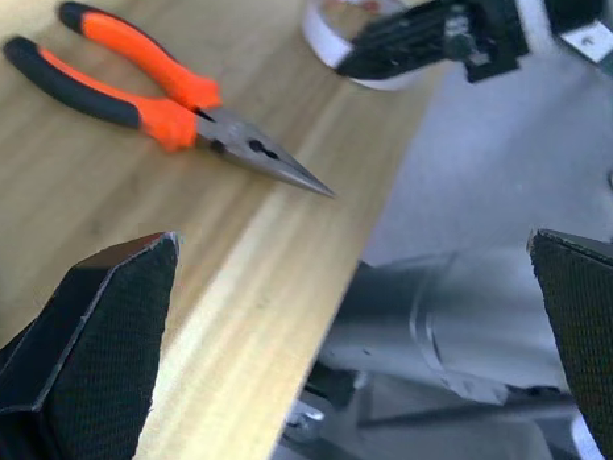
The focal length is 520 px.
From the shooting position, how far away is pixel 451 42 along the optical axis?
0.253 m

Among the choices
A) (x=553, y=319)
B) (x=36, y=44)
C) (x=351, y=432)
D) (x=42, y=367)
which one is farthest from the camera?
(x=351, y=432)

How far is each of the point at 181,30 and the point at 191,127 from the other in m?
0.080

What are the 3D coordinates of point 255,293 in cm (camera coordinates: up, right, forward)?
(-2.8, -2.3, 23.3)

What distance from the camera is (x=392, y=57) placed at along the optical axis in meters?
0.293

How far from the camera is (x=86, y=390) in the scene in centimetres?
6.6

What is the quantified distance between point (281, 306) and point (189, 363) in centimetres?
4.8

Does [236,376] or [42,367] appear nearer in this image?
[42,367]

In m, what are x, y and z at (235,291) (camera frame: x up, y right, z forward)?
(-0.027, -0.031, 0.230)

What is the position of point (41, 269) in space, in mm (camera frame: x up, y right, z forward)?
(-15, -103, 202)

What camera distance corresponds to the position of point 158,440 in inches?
7.57

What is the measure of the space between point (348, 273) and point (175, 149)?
0.102m

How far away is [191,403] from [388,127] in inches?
7.66

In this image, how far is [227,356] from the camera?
0.216m

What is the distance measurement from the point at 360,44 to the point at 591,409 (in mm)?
258

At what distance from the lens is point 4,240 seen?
0.201 m

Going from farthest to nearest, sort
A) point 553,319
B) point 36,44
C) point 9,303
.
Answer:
point 36,44, point 9,303, point 553,319

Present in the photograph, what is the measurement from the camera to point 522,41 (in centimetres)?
25.6

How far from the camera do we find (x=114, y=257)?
0.082 metres

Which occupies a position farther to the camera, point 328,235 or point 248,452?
point 328,235

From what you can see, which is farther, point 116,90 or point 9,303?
point 116,90

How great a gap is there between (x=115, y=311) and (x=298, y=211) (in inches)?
7.46

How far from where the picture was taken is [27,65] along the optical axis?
22.5 cm
